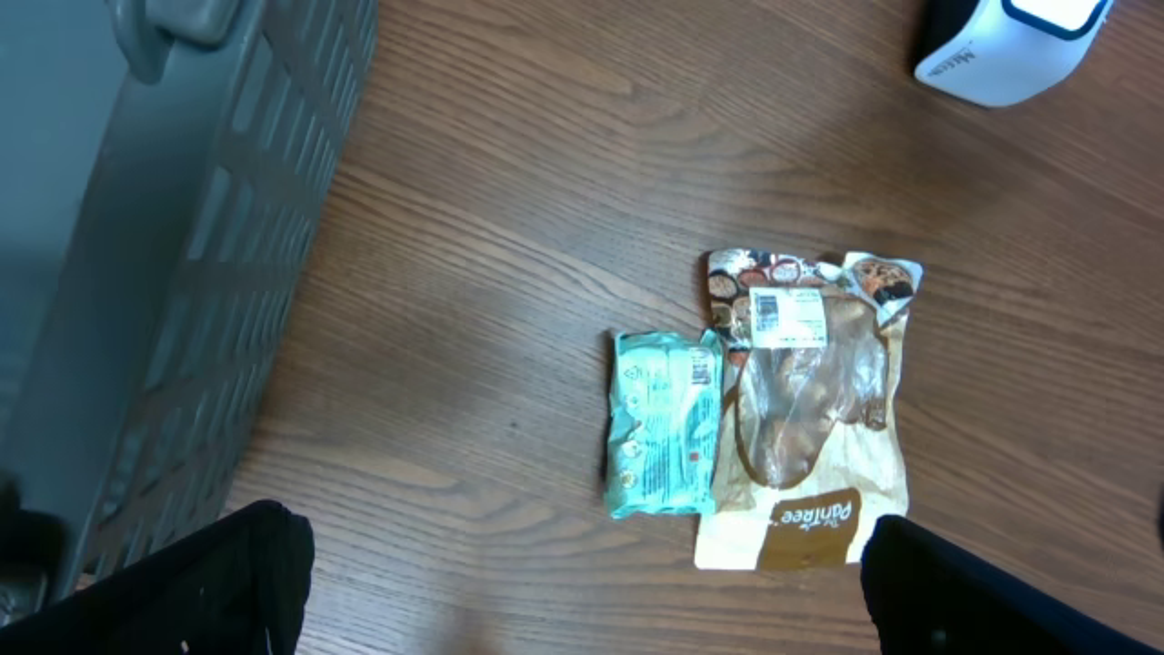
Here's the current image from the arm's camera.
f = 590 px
Prompt: Measure the width of the green packet at pixel <668, 366> from the image.
Response: 2.7 in

Prompt: Could you tell me how long the green packet at pixel <668, 366> is in the real world?
Response: 4.5 in

Prompt: Say the depth of the green packet at pixel <668, 366>.
Response: 15.0 in

